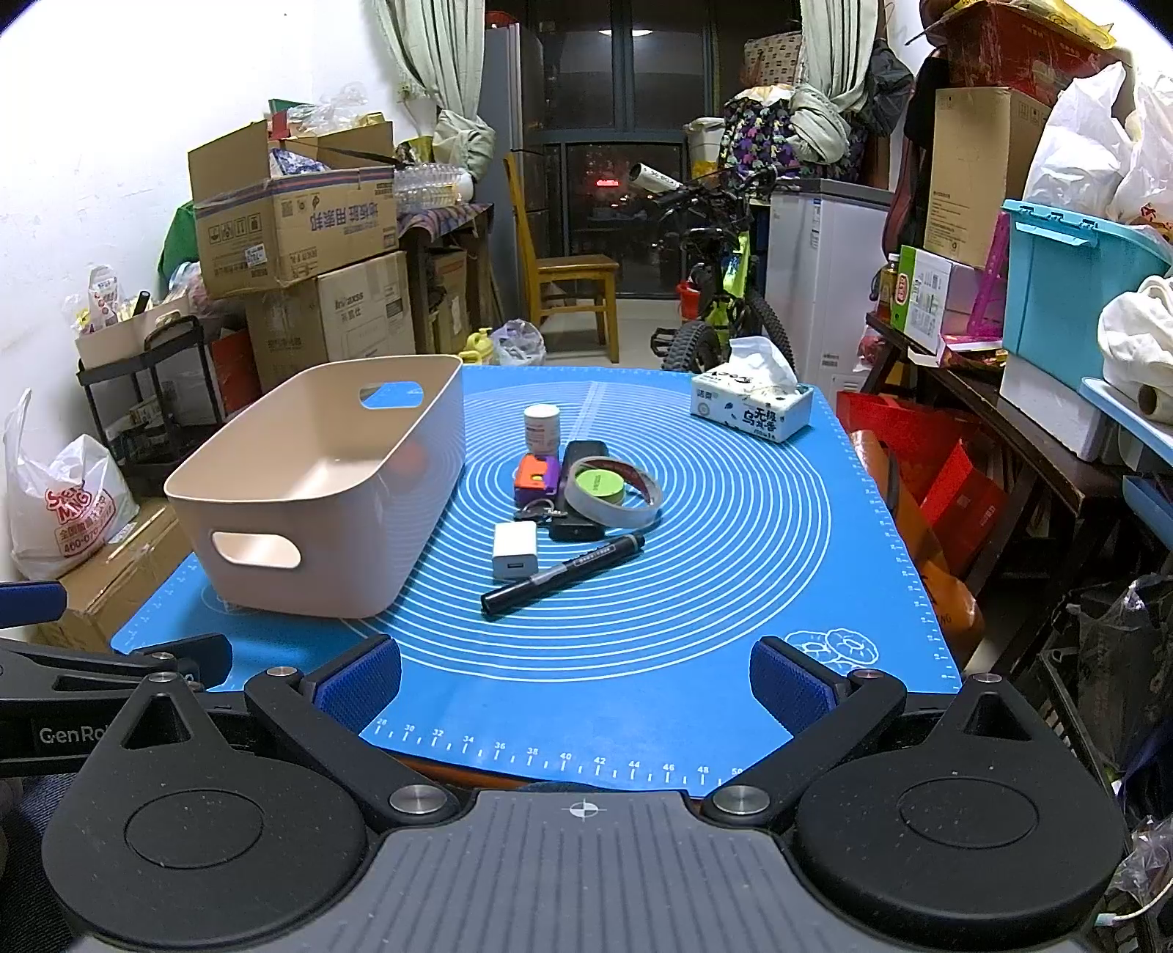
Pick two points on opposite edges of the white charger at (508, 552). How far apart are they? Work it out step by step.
Physical size ≈ 3.6 cm
Edges: (493, 552), (537, 552)
Size in the image = 537 − 493 = 44 px
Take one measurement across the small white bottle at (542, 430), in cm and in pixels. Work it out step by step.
Physical size ≈ 5.7 cm
Edges: (542, 403), (542, 457)
Size in the image = 457 − 403 = 54 px
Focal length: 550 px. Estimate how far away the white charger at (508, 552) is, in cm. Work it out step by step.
Distance from the camera = focal length × physical size / size in the image = 550 × 3.6 / 44 = 45.0 cm
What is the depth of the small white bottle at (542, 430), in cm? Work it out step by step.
Distance from the camera = focal length × physical size / size in the image = 550 × 5.7 / 54 = 58.1 cm
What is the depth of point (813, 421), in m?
0.686
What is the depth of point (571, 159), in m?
2.836
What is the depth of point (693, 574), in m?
0.436
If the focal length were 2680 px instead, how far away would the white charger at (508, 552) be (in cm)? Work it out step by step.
Distance from the camera = focal length × physical size / size in the image = 2680 × 3.6 / 44 = 219.3 cm
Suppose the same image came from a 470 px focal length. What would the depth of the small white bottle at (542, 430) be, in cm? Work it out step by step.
Distance from the camera = focal length × physical size / size in the image = 470 × 5.7 / 54 = 49.6 cm
